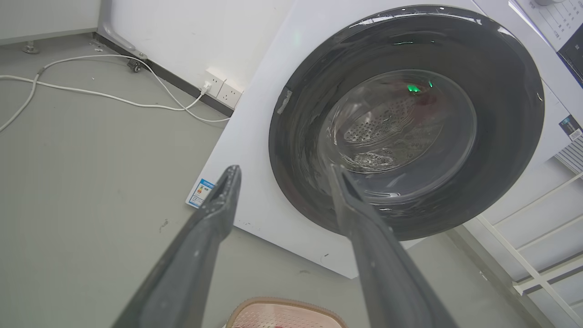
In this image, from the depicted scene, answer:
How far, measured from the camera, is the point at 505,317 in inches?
44.01

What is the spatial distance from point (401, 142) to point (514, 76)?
223 mm

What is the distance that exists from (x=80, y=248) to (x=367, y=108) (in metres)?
0.69

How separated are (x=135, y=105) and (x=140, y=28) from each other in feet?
1.31

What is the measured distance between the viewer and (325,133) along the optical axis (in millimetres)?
485

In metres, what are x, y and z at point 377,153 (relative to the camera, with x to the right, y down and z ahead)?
(0.208, -0.007, 0.536)

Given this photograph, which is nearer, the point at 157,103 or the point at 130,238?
the point at 130,238

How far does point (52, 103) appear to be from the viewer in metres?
0.68

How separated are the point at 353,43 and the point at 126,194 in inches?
26.76

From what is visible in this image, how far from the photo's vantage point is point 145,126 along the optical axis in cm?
83.1

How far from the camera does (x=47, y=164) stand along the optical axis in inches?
21.61

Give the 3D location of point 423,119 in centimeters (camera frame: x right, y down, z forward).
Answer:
(27.8, -7.7, 46.3)

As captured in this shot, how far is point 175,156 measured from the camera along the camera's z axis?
2.666 feet

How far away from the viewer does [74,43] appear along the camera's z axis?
92.8cm

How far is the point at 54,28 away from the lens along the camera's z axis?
0.77m

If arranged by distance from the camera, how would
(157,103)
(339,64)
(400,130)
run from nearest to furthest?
(339,64) < (400,130) < (157,103)

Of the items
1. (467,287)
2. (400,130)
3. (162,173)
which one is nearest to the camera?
(400,130)

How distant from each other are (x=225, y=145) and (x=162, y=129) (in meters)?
0.51

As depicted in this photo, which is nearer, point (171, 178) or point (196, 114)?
point (171, 178)

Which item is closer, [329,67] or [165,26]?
[329,67]

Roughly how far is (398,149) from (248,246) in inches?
20.54

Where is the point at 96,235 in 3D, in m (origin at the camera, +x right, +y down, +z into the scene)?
(-0.454, 0.186, 0.504)

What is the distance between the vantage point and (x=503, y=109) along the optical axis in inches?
14.80
